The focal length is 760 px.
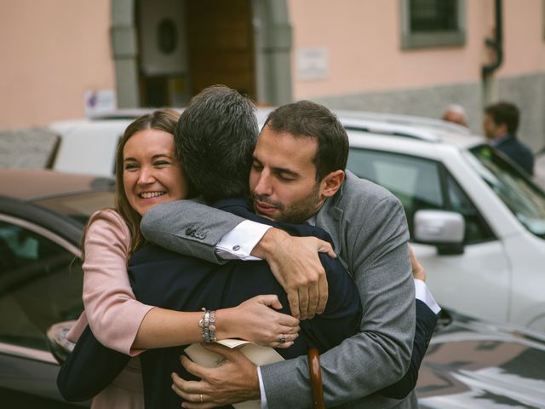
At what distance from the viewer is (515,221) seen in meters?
4.22

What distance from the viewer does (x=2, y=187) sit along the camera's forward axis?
3.28 metres

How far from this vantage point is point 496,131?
7.36m

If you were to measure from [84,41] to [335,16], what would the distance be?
389cm

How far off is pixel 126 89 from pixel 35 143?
51.0 inches

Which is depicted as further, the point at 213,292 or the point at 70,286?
the point at 70,286

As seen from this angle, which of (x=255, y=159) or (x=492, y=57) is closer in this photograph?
(x=255, y=159)

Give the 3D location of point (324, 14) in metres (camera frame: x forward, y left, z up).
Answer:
(10.82, -0.73, 2.69)

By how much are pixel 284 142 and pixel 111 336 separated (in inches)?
23.4

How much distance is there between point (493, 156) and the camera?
4809 millimetres

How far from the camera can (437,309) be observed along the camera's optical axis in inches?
81.7

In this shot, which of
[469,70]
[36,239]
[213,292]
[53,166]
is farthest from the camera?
[469,70]

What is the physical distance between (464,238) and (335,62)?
7.17m

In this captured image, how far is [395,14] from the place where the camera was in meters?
11.7

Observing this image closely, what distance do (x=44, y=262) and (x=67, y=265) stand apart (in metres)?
0.27

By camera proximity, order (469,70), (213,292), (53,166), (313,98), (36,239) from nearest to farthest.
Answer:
(213,292) < (36,239) < (53,166) < (313,98) < (469,70)

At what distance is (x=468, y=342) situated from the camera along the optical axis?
317cm

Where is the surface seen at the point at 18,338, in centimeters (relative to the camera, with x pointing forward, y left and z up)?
(308, 103, -54)

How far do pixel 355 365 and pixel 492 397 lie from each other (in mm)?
1120

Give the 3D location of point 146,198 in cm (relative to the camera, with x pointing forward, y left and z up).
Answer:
(203, 33, 1)

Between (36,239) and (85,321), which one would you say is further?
(36,239)

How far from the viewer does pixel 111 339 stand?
5.69 feet

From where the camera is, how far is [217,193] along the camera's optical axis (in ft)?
6.20
